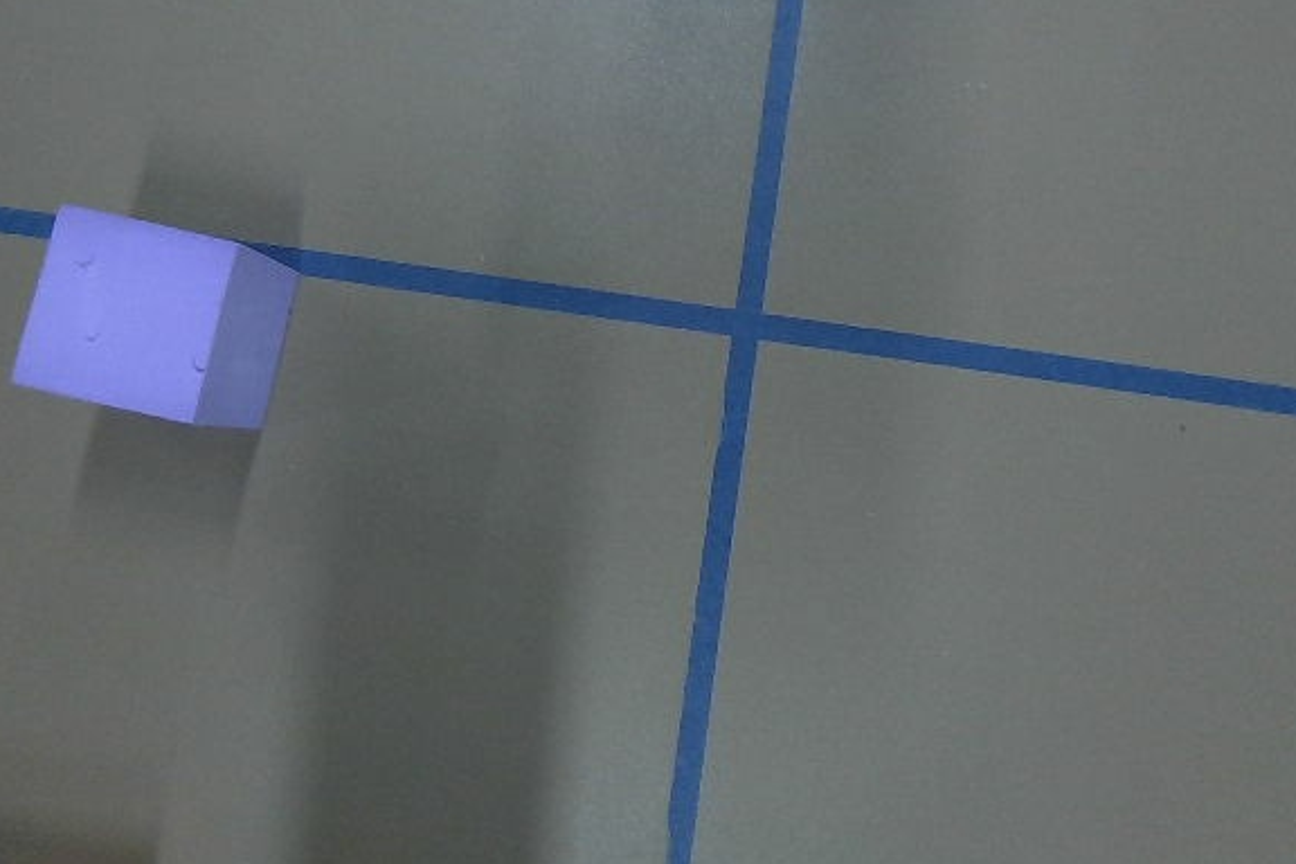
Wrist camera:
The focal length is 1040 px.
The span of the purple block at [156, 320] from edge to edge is 8.1 centimeters.
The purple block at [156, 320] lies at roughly 33.2 centimeters from the camera.
